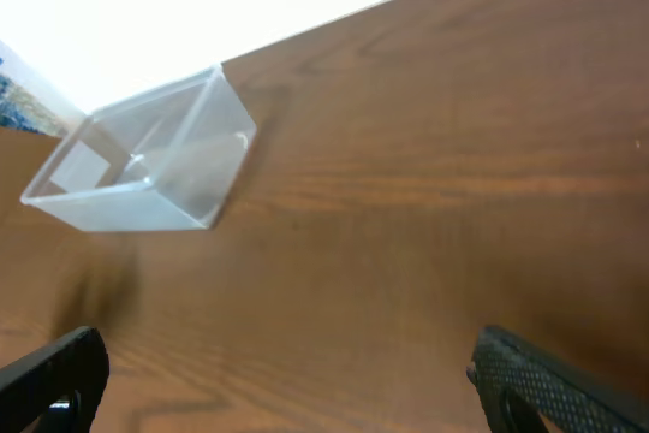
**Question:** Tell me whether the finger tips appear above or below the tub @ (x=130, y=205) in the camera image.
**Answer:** below

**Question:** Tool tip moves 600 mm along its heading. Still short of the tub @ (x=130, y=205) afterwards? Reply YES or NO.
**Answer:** NO

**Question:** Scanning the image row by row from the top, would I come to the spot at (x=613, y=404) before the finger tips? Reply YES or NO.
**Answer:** NO

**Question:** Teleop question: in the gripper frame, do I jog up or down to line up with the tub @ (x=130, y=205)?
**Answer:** down

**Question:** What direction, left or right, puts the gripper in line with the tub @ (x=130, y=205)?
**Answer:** left

